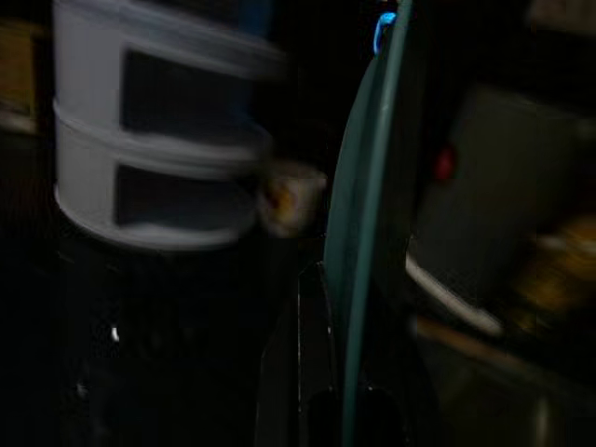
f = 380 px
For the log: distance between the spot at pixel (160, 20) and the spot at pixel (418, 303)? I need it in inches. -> 16.3 inches
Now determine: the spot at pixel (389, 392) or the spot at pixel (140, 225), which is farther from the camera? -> the spot at pixel (140, 225)
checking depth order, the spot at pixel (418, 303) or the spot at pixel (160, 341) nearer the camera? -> the spot at pixel (160, 341)
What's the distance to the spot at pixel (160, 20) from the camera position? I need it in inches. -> 12.1 inches
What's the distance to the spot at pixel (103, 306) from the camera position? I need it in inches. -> 13.4 inches
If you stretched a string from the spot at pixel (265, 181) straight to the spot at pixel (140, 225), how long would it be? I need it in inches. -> 6.6 inches
